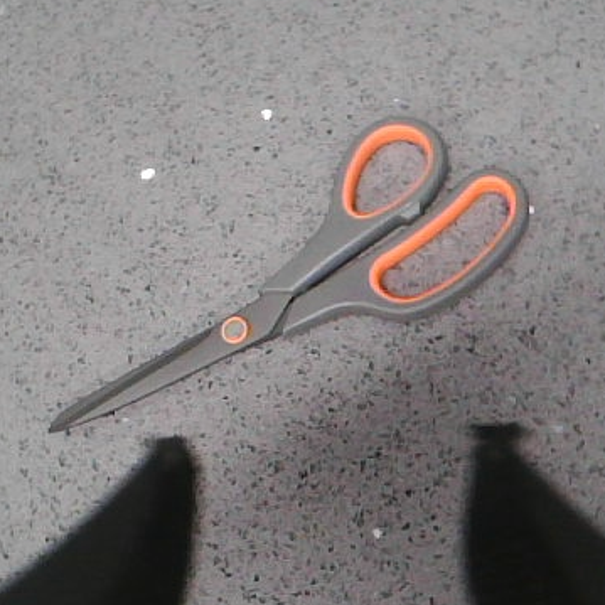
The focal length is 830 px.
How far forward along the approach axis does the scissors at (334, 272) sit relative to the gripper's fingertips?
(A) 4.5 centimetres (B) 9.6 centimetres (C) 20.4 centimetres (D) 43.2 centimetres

C

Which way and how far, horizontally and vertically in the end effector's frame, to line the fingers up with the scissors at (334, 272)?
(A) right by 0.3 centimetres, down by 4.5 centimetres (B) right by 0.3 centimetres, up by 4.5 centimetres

A

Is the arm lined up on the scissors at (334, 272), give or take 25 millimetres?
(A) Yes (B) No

B

